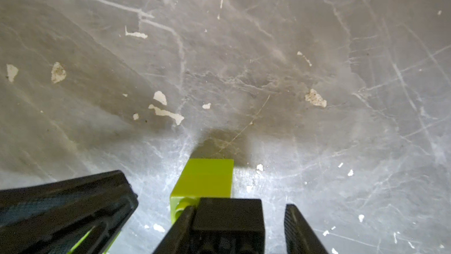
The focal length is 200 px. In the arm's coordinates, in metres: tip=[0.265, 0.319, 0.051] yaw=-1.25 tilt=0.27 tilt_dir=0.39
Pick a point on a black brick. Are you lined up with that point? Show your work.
Black brick: pixel (228, 217)
Where the gripper would land: (238, 215)
Gap right in the picture ≈ -0.004 m
Gap up in the picture ≈ 0.011 m
Picture right, in the arm's axes = (cos(yaw), sin(yaw)) = (cos(-1.25), sin(-1.25)) = (0.315, -0.949)
Picture up, in the arm's axes = (-sin(yaw), cos(yaw)) = (0.949, 0.315)
Move = gap right × picture right + gap up × picture up = -0.004 × (0.315, -0.949) + 0.011 × (0.949, 0.315) = (0.009, 0.007) m
Target = tip + move = (0.265, 0.319) + (0.009, 0.007) = (0.274, 0.326) m
Distance to move = √(0.009² + 0.007²) = 0.011 m
Lined up (within 0.02 m)? 0.011 < 0.02, so yes
